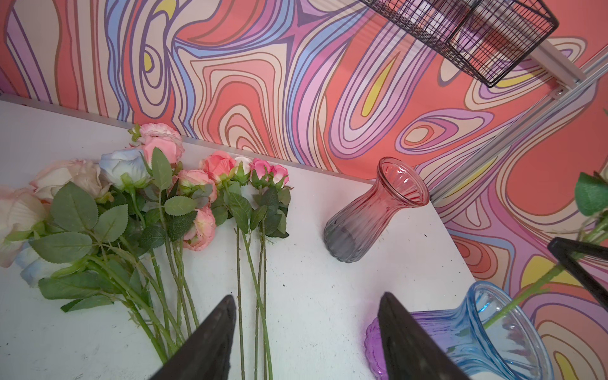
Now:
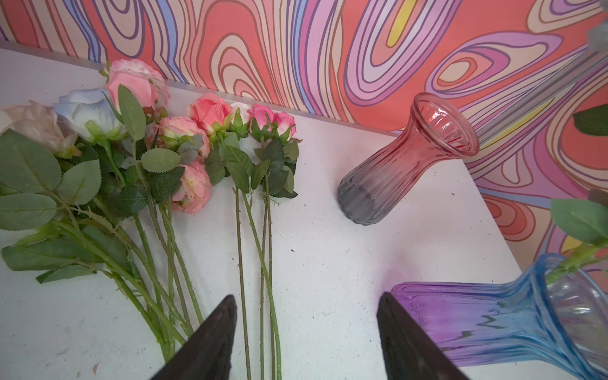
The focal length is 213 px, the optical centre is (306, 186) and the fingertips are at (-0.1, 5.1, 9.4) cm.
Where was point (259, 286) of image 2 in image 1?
[254, 317]
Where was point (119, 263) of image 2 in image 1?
[137, 293]
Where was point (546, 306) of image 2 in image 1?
[476, 321]
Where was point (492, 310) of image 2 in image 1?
[446, 330]
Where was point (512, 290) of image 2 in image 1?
[458, 313]
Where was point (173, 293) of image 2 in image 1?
[181, 321]
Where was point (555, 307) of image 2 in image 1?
[482, 321]
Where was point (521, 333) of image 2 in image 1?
[466, 347]
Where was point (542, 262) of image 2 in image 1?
[473, 287]
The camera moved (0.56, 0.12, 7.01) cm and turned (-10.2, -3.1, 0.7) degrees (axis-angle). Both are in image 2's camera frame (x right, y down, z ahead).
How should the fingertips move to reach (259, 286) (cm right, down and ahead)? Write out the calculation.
Same point in image 1: (254, 317)
Lens distortion: small, but non-square pixels can throw off triangulation
Estimated depth ≈ 30.2 cm
Right of the camera ≈ -6.7 cm
Down from the camera ≈ 13.2 cm
From the fingertips = (right, down, depth) − fingertips = (-6.7, 13.2, 30.2) − (-0.1, 5.1, 9.4) = (-6.6, 8.1, 20.8) cm
Would closing now pinch that exact spot? no
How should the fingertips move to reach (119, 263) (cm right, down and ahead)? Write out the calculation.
Same point in image 1: (137, 293)
Lens distortion: small
Without the rotation = (137, 293) rotated by (10.2, 3.1, -0.7) degrees = (166, 248)
Shift in x = 166 − 119 = 47 px
Pixels from centre = 166 − 306 = -140 px
Depth = (focal length × move right − pixels from centre × move ahead) / shift = (213 × 0.56 − (-140) × 7.01) / 47 = (119.28 − (-981.4)) / 47 = 1100.68 / 47 = 23.4 cm
Right of the camera ≈ -20.6 cm
Down from the camera ≈ 8.0 cm
From the fingertips = (right, down, depth) − fingertips = (-20.6, 8.0, 23.4) − (-0.1, 5.1, 9.4) = (-20.5, 2.9, 14.0) cm
Would closing now pinch that exact spot? no
